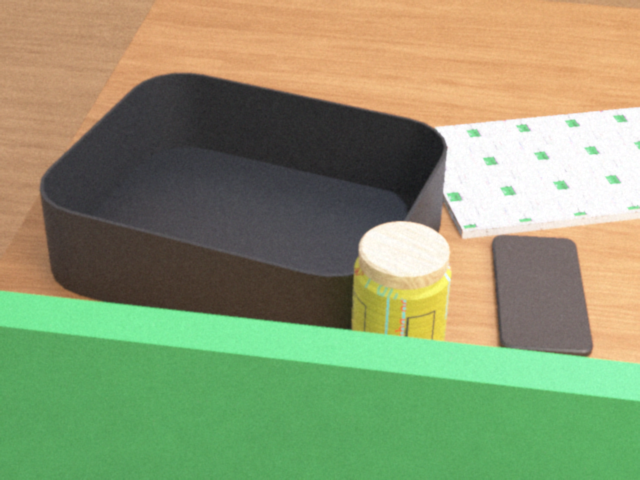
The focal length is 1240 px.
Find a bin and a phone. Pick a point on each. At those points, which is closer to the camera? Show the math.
Bin: pixel (234, 199), depth ≈ 112.8 cm
Phone: pixel (540, 295), depth ≈ 101.5 cm
Depths: 101.5 < 112.8
Answer: phone
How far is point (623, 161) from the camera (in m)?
1.179
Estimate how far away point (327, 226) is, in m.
1.096
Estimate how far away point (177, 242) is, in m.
0.942
